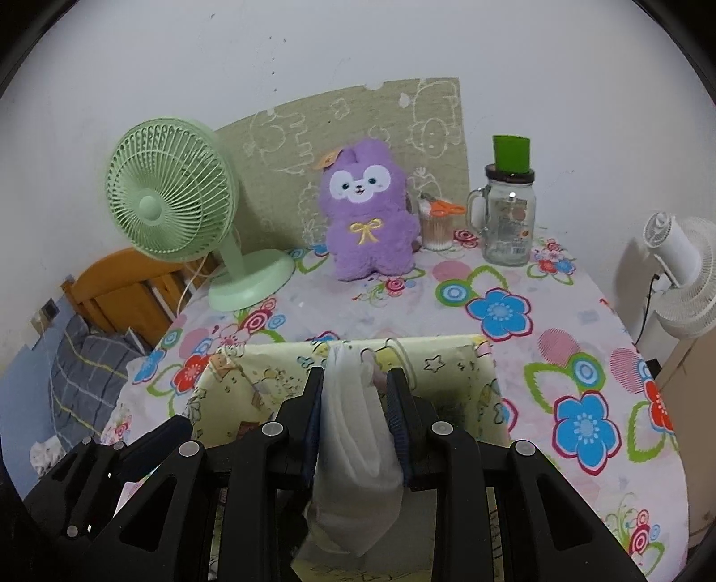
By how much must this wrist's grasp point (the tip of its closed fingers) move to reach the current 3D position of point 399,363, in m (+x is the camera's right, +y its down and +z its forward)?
(0.027, -0.001, 0.043)

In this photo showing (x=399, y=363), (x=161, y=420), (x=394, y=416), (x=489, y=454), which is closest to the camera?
(x=489, y=454)

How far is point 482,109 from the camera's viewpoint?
0.333 meters

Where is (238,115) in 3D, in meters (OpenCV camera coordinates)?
(-0.211, -0.344, 0.376)

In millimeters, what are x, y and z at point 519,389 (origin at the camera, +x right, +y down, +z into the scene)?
(152, 77, 216)

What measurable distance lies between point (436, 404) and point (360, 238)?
249mm

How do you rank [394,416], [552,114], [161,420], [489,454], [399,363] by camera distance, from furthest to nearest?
[552,114] → [161,420] → [399,363] → [394,416] → [489,454]

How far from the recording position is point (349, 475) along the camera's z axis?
2.74 inches

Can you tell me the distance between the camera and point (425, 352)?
165mm

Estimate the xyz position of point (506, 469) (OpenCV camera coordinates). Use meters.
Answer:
(0.045, 0.048, 0.062)

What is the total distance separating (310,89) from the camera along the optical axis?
1.138 feet

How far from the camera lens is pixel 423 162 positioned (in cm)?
41.3

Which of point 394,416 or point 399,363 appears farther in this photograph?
point 399,363

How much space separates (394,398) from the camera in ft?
0.324

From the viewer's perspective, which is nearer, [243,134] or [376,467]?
[376,467]

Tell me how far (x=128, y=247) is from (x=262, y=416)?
0.700 m

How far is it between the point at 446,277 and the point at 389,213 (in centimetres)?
11.9

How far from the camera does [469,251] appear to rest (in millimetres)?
407

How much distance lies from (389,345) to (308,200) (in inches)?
15.70

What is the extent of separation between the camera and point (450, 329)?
0.966 feet

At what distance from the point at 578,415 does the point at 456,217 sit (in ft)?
1.056

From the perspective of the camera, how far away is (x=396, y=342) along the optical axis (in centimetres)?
16.7

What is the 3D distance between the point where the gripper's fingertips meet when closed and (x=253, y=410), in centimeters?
13.1

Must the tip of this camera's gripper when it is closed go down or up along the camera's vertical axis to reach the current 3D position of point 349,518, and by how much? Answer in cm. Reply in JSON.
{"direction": "down", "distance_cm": 3.9}

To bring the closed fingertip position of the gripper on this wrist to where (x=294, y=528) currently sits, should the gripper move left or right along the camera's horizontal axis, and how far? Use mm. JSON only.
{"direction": "left", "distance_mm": 24}

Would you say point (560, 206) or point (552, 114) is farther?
point (560, 206)

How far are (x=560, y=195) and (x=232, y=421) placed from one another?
61.9cm
